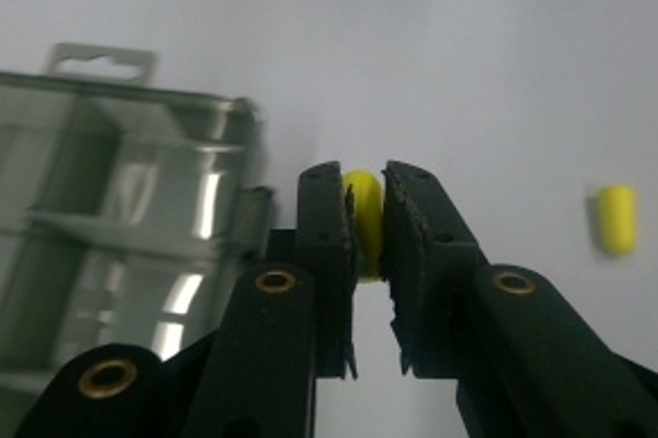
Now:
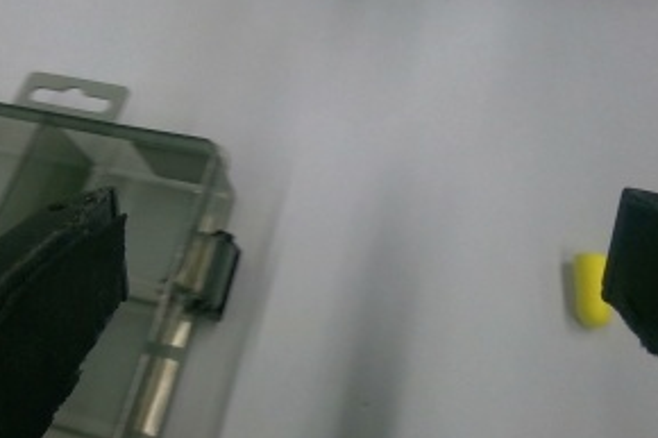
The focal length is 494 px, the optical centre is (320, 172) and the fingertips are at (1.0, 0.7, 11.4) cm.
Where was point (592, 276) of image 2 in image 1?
[618, 208]
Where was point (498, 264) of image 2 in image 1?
[526, 202]
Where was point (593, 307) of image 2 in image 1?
[621, 237]
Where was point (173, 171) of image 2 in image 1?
[208, 133]
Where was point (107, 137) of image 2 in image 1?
[140, 103]
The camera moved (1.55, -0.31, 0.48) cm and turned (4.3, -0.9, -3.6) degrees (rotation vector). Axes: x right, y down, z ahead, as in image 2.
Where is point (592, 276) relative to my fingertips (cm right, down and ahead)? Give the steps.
Same point in image 1: (618, 208)
Lens distortion: small
Corrected for the turn = (618, 208) rotated by (-4.3, 0.9, 3.6) degrees = (628, 265)
Disparity in x = 628 - 592 = 36 px
Pixels from centre = 628 - 320 = 308 px
Depth = (focal length · move right - pixels from centre · move ahead) / disparity = (494 · 1.55 - 308 · 0.48) / 36 = (765.7 - 147.84) / 36 = 617.86 / 36 = 17.2 cm
Right of the camera = (x - centre x) · depth / focal length = (592 - 320) · 17.2 / 494 = 9.5 cm
Down from the camera = (y - centre y) · depth / focal length = (276 - 172) · 17.2 / 494 = 3.6 cm
Offset = (right, down, depth) - fingertips = (9.5, 3.6, 17.2) - (1.0, 0.7, 11.4) = (8.5, 2.9, 5.8) cm
Between the fingers? no
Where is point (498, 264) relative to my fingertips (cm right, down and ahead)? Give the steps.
Same point in image 1: (526, 202)
Lens distortion: small
Corrected for the turn = (526, 202) rotated by (-4.3, 0.9, 3.6) degrees = (533, 253)
Disparity in x = 533 - 498 = 35 px
Pixels from centre = 533 - 320 = 213 px
Depth = (focal length · move right - pixels from centre · move ahead) / disparity = (494 · 1.55 - 213 · 0.48) / 35 = (765.7 - 102.24) / 35 = 663.46 / 35 = 19.0 cm
Right of the camera = (x - centre x) · depth / focal length = (498 - 320) · 19.0 / 494 = 6.8 cm
Down from the camera = (y - centre y) · depth / focal length = (264 - 172) · 19.0 / 494 = 3.5 cm
Offset = (right, down, depth) - fingertips = (6.8, 3.5, 19.0) - (1.0, 0.7, 11.4) = (5.8, 2.8, 7.6) cm
Between the fingers? no
